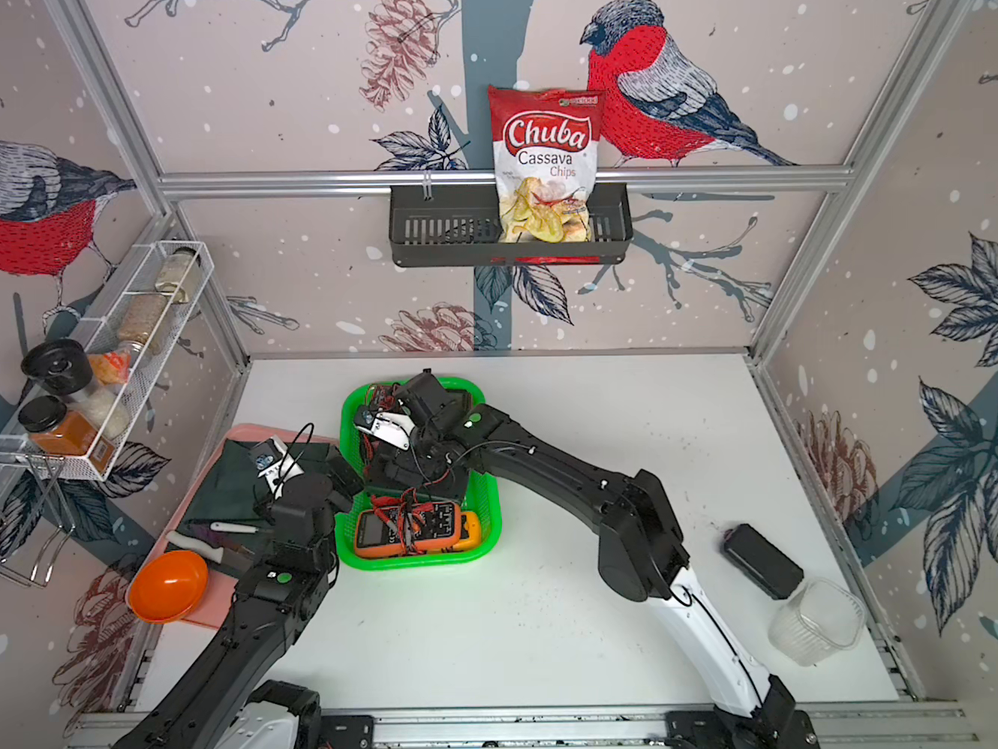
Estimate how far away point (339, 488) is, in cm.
74.1
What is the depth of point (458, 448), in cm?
69.6
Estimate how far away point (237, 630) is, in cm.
53.5
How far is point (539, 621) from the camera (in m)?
0.858
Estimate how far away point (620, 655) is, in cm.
83.1
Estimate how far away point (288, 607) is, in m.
0.570
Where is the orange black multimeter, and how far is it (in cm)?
(414, 527), 86.4 cm
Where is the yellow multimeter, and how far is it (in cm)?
(470, 539), 89.6 cm
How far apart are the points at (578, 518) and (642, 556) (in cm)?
8.3
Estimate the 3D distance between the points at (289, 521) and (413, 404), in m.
0.229
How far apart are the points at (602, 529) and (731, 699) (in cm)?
28.3
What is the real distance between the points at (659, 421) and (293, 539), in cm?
77.2
